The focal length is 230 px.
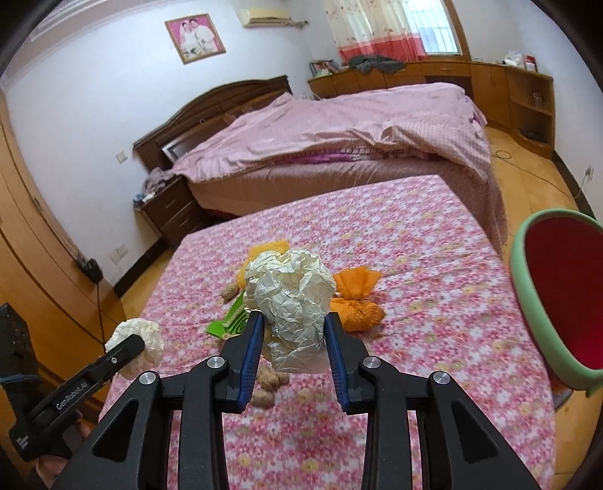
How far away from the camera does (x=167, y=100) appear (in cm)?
153.3

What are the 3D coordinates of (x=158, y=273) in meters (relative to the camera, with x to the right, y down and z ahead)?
(-1.116, 0.128, 1.654)

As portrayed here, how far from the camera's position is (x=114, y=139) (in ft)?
4.235

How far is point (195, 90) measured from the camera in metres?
1.686

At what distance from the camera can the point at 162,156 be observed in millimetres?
1658

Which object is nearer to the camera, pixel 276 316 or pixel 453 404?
pixel 453 404

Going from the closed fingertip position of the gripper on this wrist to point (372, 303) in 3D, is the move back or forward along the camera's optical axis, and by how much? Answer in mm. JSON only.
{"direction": "forward", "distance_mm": 78}

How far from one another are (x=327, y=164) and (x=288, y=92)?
2.351m

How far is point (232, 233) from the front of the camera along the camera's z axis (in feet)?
1.444

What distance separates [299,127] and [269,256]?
4.572 feet

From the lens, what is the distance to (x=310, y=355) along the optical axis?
0.363 feet

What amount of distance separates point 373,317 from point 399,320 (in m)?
0.030

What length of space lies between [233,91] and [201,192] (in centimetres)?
134.5

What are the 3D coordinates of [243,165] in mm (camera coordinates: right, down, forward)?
(-283, -495, 1155)

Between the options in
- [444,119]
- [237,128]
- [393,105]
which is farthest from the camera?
[237,128]

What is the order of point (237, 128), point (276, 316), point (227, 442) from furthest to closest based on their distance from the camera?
point (237, 128) > point (227, 442) > point (276, 316)

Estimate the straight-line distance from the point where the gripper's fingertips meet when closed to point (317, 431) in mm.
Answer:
109

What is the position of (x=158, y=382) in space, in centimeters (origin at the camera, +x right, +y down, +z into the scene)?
(-4.9, 4.4, 6.3)

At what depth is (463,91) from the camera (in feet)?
3.491

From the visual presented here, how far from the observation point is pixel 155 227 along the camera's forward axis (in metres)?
1.574

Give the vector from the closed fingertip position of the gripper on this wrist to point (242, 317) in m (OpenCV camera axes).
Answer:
(-0.064, 0.033, 0.132)

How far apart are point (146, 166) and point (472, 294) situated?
2190mm

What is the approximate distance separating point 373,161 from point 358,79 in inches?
103.21

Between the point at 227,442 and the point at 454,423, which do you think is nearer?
the point at 454,423

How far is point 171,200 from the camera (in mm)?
1544

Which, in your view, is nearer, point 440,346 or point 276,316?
point 276,316

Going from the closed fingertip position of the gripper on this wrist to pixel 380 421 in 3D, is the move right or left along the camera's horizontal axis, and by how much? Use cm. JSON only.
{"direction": "right", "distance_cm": 2.2}
